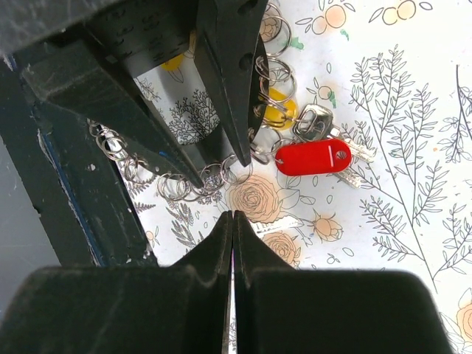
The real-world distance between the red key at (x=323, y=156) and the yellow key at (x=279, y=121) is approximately 4 cm.
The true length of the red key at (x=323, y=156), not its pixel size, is 5 cm.
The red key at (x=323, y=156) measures 2 cm across.
